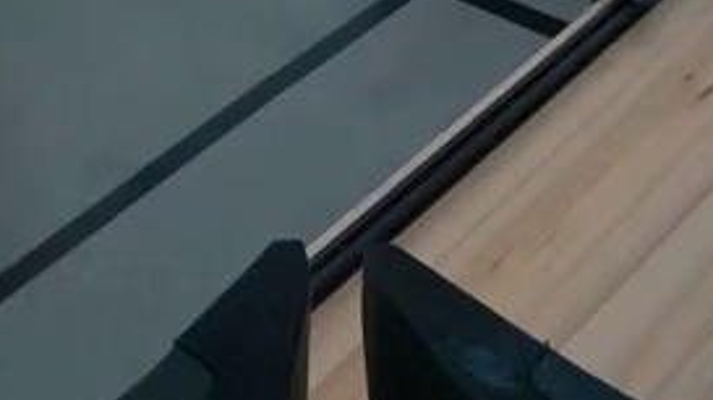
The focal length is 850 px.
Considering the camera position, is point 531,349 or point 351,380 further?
point 351,380

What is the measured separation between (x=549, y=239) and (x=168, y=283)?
3.882 ft

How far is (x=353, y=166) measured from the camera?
1784mm

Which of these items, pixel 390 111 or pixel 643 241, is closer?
pixel 643 241

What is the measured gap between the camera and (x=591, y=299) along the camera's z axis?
534 mm

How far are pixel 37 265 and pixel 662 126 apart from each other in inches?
55.54

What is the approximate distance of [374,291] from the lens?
9.7 centimetres

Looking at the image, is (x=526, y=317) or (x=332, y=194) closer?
(x=526, y=317)

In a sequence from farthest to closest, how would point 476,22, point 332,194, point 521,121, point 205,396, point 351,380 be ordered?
point 476,22 → point 332,194 → point 521,121 → point 351,380 → point 205,396

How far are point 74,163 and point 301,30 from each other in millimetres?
659

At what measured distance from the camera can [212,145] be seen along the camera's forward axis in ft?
6.182

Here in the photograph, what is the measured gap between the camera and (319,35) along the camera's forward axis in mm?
2103

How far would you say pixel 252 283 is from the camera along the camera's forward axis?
89 millimetres

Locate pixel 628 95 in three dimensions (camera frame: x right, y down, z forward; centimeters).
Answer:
(19.9, -7.8, 64.5)

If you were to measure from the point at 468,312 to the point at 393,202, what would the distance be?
0.507 metres

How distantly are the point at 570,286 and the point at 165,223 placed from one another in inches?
51.71

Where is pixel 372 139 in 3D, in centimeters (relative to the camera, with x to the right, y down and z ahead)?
(2.9, -13.1, 183.2)

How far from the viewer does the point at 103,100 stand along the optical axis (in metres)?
2.050

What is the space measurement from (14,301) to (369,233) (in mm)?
1291

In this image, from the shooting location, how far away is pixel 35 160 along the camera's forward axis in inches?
76.08

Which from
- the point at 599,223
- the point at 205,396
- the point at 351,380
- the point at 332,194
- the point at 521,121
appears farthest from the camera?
the point at 332,194

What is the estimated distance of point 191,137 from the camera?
1916 mm

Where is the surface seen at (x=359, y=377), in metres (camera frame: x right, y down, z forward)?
(0.000, 0.105, 0.515)
